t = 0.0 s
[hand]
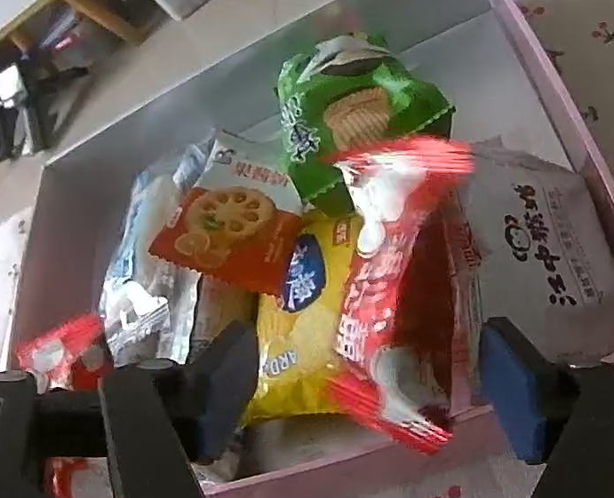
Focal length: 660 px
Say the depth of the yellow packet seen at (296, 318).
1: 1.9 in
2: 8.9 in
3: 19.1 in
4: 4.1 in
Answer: 2
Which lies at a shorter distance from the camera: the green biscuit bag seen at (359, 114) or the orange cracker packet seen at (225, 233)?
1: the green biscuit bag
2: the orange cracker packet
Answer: 1
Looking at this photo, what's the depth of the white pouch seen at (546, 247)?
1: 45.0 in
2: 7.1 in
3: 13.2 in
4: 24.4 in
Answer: 2
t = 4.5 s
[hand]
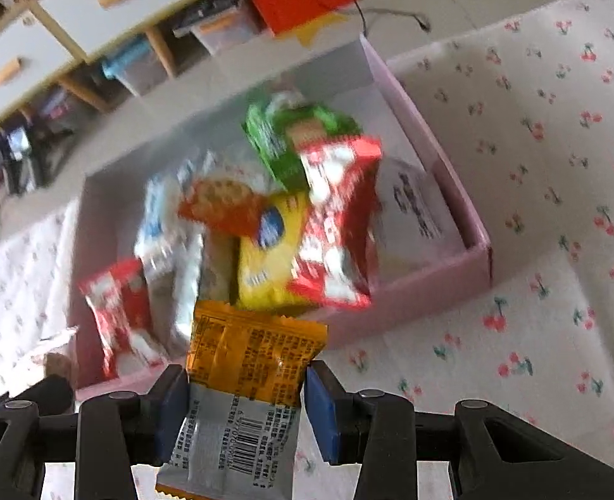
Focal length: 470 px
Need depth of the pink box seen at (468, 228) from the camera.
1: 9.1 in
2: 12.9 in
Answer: 1
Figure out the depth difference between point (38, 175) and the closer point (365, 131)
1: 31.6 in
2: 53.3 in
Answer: 1
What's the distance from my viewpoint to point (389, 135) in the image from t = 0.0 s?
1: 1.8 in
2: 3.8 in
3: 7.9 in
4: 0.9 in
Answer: 3
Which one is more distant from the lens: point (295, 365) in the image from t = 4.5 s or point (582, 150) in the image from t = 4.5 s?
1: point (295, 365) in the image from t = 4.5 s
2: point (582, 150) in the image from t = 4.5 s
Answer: 2
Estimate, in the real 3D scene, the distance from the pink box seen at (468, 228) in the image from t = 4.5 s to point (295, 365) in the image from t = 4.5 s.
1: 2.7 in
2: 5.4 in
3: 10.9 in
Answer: 2
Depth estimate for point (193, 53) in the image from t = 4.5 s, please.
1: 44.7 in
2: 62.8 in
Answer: 1
